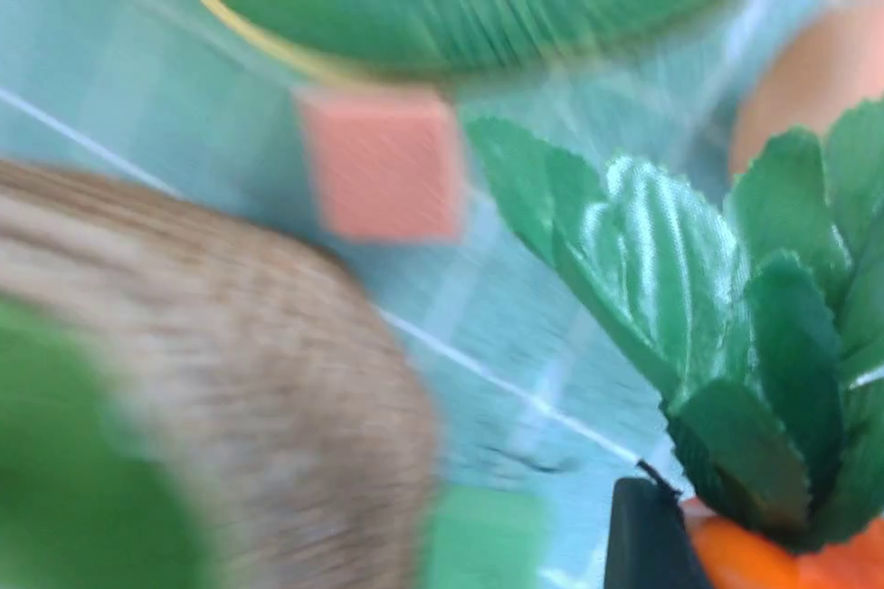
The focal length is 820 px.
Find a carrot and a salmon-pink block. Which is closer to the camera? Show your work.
Carrot: pixel (801, 588), depth ≈ 9.0 cm
Salmon-pink block: pixel (384, 163), depth ≈ 20.5 cm
Compare the depths: 9.0 < 20.5
Closer: carrot
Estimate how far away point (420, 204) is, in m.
0.211
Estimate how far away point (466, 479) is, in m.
0.263
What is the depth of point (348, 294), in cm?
22.7
